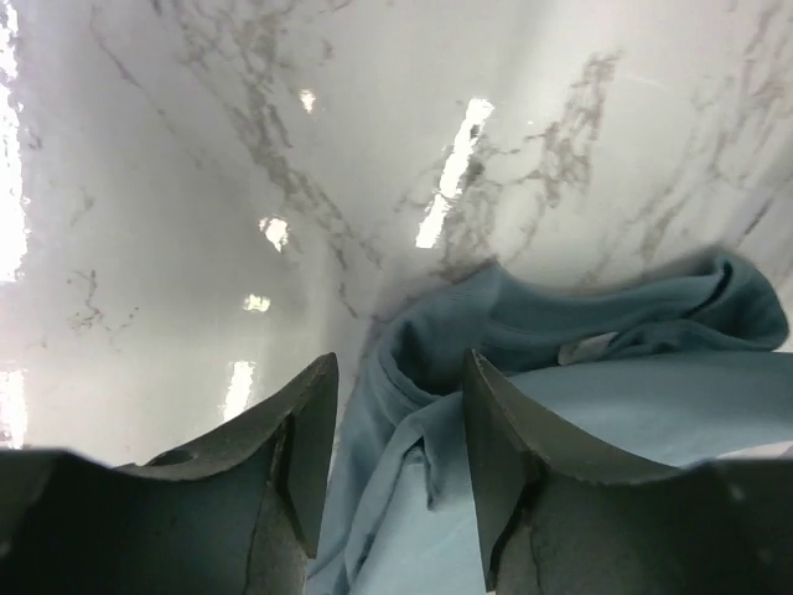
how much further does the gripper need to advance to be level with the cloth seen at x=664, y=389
1.3 centimeters

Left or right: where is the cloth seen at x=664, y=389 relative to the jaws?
Right

